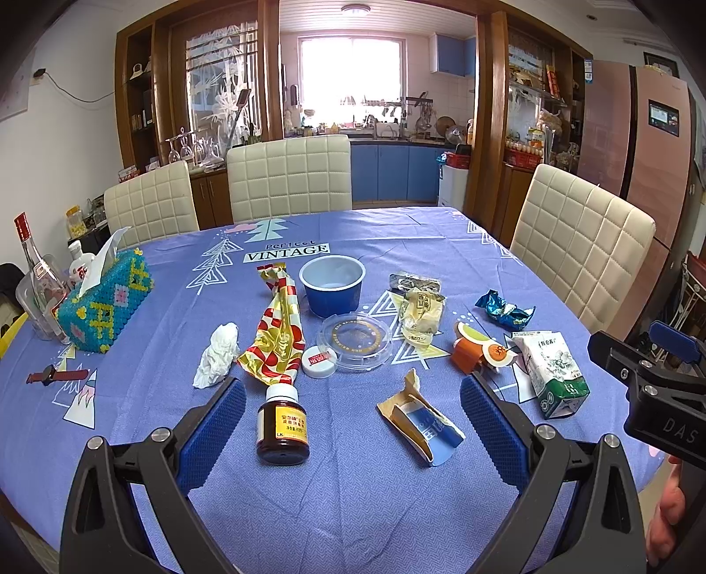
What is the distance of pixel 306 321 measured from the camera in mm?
352

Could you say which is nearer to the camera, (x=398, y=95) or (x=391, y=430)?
(x=391, y=430)

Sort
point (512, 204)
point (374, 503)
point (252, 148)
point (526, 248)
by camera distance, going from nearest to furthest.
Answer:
point (374, 503) → point (526, 248) → point (252, 148) → point (512, 204)

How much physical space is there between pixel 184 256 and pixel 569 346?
2.440 ft

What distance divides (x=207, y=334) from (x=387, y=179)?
309.5 centimetres

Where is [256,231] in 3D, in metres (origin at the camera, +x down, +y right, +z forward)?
(-0.163, -0.229, 0.602)

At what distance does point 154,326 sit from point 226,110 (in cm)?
169.0

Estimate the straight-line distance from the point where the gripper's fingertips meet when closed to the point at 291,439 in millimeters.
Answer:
101

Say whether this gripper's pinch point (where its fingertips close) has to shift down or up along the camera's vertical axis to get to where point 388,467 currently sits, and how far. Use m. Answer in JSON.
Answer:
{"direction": "down", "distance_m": 0.107}

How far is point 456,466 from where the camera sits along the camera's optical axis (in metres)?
0.193

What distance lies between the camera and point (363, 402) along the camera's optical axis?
254 mm

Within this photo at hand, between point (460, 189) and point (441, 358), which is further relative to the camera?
point (460, 189)

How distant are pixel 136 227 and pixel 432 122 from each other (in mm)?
3591

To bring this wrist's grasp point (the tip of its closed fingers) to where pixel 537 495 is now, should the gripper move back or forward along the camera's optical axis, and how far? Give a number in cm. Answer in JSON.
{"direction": "back", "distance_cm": 9.1}

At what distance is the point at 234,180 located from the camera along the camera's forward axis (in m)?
0.731

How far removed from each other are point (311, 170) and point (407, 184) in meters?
2.617

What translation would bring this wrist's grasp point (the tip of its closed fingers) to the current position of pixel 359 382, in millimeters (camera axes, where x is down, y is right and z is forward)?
(51, 7, 143)

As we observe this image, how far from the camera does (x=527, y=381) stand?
0.255m

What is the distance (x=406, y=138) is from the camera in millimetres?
3015

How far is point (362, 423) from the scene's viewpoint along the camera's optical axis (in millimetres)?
236

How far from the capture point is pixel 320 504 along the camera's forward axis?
17.2 cm

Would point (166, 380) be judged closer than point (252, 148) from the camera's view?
Yes

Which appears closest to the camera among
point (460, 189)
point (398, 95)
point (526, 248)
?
point (526, 248)

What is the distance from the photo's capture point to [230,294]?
0.403 metres

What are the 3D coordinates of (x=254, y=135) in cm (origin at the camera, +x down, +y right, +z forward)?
(-102.4, -61.2, 138.0)

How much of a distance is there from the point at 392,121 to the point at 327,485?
3.734 m

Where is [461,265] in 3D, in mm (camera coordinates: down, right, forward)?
(-62, 195, 457)
